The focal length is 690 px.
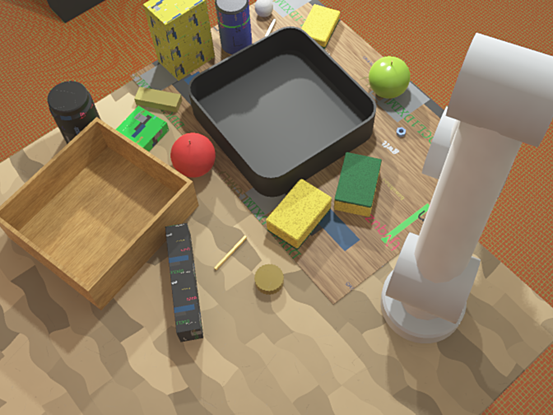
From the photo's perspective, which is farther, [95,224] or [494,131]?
[95,224]

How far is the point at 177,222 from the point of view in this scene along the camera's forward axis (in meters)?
1.235

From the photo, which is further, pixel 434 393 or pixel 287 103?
pixel 287 103

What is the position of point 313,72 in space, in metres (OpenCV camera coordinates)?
(0.076, -0.275, 1.410)

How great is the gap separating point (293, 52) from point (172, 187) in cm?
39.9

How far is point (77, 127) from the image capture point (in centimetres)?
126.6

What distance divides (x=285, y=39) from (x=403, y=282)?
2.025ft

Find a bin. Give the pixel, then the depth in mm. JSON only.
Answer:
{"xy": [97, 211], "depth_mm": 1268}

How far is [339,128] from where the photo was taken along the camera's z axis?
1340 mm

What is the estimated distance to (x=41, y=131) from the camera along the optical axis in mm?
2464

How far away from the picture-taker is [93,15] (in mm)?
2732

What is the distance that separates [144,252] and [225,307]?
0.169 meters

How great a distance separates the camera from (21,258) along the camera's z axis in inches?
48.38

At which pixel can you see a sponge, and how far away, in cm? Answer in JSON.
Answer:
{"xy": [357, 184], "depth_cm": 123.3}

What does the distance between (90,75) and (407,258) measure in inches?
73.88

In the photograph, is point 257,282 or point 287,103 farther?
point 287,103

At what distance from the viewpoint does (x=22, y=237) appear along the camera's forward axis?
115.4 centimetres

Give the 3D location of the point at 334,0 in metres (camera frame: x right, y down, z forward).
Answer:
(0.229, -0.816, 2.733)

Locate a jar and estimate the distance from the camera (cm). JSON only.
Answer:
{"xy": [72, 108], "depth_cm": 123.2}

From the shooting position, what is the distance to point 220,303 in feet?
3.857
